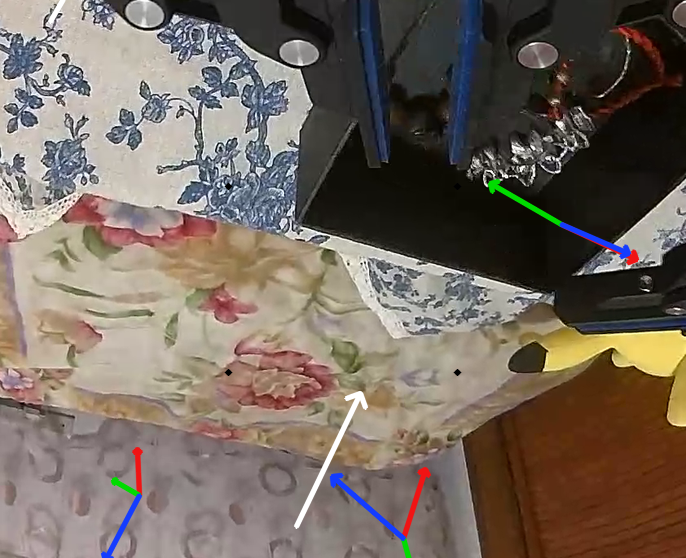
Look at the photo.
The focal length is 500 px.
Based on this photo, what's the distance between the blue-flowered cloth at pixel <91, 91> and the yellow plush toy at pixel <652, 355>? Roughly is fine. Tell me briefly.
Around 0.71 m.
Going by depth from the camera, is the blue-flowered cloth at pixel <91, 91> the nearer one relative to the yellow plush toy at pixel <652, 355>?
Yes
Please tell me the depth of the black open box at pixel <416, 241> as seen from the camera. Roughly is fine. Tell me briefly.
The depth is 0.19 m.
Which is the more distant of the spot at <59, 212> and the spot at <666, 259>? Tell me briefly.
Probably the spot at <59, 212>.
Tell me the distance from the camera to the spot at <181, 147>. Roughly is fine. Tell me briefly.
It's roughly 0.21 m from the lens.
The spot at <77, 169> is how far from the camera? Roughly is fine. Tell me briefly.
Roughly 0.21 m.
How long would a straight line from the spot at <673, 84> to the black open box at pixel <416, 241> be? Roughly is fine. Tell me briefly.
Approximately 0.13 m.
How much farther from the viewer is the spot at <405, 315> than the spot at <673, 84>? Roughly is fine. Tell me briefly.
Around 0.60 m deeper.
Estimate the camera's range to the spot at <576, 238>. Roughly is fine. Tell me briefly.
Close to 0.21 m.
